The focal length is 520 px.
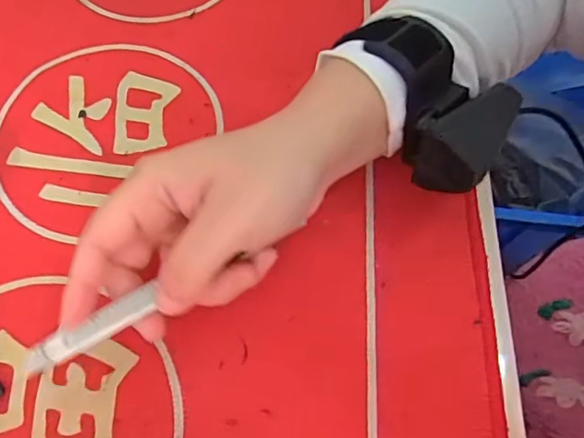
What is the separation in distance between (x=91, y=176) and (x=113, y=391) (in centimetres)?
12.0

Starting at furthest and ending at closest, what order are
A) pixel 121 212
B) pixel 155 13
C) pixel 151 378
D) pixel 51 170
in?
pixel 155 13 > pixel 51 170 > pixel 151 378 > pixel 121 212

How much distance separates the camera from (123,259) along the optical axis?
9.17 inches

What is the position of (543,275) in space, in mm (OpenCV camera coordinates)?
(204, 46, 470)

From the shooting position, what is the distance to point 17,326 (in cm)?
24.4

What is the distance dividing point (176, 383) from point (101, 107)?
17.4 centimetres

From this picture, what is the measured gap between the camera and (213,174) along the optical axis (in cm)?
20.9

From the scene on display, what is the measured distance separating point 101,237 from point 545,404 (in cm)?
31.3

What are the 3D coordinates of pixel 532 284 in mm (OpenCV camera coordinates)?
(195, 53, 466)

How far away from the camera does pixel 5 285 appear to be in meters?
0.252

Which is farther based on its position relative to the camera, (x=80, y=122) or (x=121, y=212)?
(x=80, y=122)

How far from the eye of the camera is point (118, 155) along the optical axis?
0.292m

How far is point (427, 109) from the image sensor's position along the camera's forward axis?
0.262 meters

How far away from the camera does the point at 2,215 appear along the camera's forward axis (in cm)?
27.0

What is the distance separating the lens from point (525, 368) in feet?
1.330

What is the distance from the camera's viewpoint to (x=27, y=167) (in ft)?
0.933

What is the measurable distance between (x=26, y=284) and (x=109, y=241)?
0.077 metres

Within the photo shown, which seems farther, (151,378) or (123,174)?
(123,174)

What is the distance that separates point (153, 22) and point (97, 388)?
0.242m

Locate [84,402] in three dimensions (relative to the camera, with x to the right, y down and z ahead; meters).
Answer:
(-0.098, 0.086, 0.233)

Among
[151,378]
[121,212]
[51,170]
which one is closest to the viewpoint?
[121,212]

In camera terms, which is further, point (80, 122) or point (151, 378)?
point (80, 122)

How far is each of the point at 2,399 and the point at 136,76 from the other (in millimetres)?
201
